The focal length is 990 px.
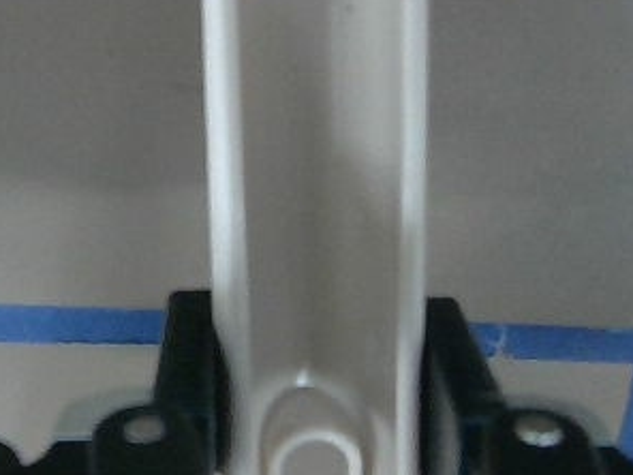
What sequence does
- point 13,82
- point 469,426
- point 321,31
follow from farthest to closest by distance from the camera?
point 13,82
point 321,31
point 469,426

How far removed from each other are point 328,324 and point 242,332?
0.01 metres

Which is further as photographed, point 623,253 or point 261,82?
point 623,253

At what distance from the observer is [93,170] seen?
20.9 cm

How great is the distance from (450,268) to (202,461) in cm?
12.9

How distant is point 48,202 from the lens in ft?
0.69

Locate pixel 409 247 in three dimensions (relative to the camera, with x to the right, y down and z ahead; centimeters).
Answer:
(1.3, 0.1, 14.3)

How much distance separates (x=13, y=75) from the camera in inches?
7.81

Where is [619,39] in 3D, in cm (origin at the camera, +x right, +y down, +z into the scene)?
(6.3, -4.1, 20.9)

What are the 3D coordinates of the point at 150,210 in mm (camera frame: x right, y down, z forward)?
(-36, -6, 214)

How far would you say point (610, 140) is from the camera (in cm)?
21.8

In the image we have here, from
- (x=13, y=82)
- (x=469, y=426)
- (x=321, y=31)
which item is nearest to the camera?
(x=469, y=426)

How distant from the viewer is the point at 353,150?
5.70 inches

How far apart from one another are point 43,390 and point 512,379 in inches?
4.28

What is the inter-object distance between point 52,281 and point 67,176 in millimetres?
25

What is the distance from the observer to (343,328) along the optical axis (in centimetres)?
15.0

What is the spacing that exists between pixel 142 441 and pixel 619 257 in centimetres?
15.1

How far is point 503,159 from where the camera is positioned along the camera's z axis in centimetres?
21.7

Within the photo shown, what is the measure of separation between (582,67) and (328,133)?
8.7 centimetres

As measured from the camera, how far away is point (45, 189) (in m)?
0.21

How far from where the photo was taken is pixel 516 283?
229mm

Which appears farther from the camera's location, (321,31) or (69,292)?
(69,292)

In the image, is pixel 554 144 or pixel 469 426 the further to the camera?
pixel 554 144
